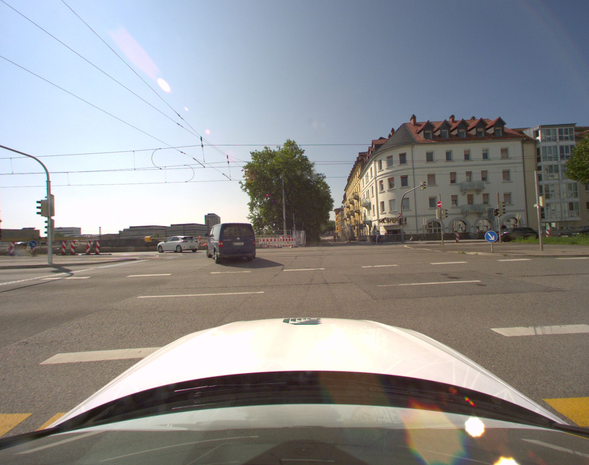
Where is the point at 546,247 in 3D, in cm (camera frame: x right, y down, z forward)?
(1505, 88, 1357)

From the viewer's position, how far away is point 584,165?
768 inches

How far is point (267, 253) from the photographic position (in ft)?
50.9

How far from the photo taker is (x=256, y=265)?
10374 mm

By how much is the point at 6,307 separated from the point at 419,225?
125ft

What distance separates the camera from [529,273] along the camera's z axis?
7.12m

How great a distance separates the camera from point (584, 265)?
799 cm

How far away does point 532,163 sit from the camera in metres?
33.8

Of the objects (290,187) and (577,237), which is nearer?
(577,237)

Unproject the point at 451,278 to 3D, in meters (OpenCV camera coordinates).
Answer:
(4.61, 1.33, 6.74)

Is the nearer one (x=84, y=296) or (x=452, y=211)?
(x=84, y=296)

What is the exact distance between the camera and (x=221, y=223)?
11.2 m

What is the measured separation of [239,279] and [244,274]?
29.6 inches

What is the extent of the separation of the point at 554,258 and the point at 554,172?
36794 mm

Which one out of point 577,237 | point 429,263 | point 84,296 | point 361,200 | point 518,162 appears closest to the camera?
point 84,296

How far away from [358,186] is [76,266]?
5472 cm

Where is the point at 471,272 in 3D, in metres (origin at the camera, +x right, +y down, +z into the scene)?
(5.75, 1.28, 7.44)

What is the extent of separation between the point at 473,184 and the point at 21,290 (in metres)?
43.2

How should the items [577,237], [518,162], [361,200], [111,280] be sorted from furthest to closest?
[361,200]
[518,162]
[577,237]
[111,280]

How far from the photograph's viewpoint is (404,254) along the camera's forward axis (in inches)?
488

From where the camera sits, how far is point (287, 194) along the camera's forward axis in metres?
36.1

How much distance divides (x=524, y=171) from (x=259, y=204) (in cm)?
4125
